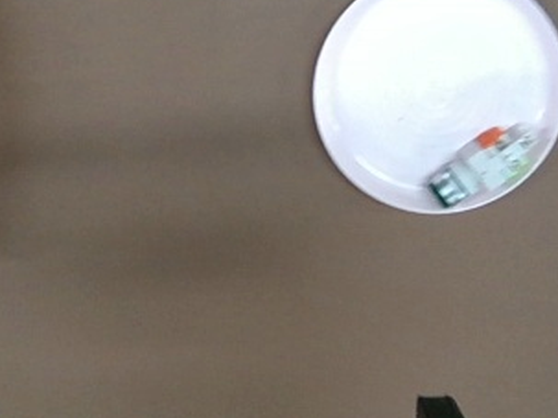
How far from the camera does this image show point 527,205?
560mm

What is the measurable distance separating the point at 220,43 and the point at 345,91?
4.10 inches

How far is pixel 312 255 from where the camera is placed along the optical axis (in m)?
0.59

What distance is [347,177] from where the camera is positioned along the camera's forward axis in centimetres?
55.1

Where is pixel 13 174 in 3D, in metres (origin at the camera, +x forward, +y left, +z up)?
(0.591, 0.223, 0.030)

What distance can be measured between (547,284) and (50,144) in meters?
0.42

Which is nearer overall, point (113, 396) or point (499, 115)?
point (499, 115)

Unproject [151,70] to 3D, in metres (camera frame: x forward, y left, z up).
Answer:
(0.558, 0.101, 0.110)

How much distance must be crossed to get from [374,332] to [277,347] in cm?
8.2

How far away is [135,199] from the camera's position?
0.59 m

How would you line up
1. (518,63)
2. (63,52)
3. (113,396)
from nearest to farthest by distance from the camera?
(518,63)
(63,52)
(113,396)

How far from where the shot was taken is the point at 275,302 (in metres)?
0.60

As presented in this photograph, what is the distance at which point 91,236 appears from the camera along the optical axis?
0.60m

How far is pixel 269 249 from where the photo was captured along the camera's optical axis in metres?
0.59

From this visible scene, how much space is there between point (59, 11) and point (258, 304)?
0.945 ft

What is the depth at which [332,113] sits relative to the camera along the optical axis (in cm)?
54.2

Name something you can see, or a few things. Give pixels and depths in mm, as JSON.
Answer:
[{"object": "pink plate", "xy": [415, 67], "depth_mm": 533}]

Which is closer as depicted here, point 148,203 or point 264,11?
point 264,11
